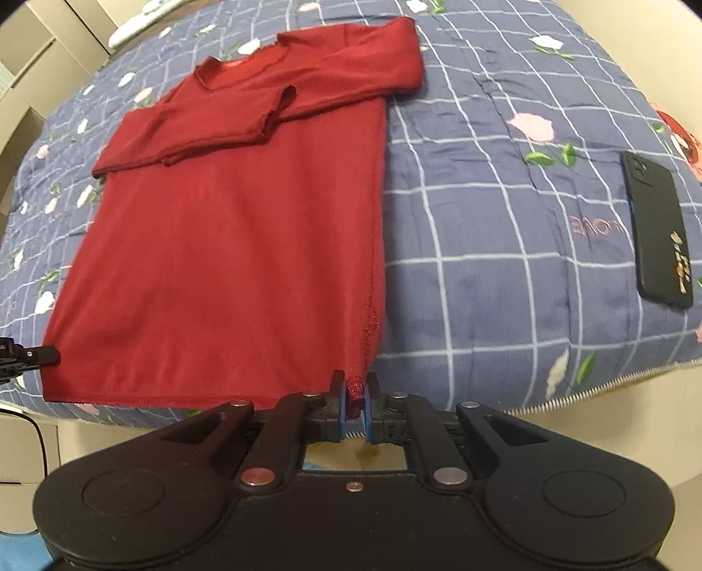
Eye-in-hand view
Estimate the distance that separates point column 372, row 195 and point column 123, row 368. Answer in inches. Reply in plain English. About 10.8 inches apart.
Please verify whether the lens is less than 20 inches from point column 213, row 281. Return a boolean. True
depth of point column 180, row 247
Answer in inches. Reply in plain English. 11.4 inches or so.
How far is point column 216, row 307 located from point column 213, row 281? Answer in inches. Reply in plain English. About 1.0 inches apart.
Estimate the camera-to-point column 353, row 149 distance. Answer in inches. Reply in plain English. Around 11.5 inches.
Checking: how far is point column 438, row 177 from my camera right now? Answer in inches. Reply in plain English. It's 10.8 inches away.
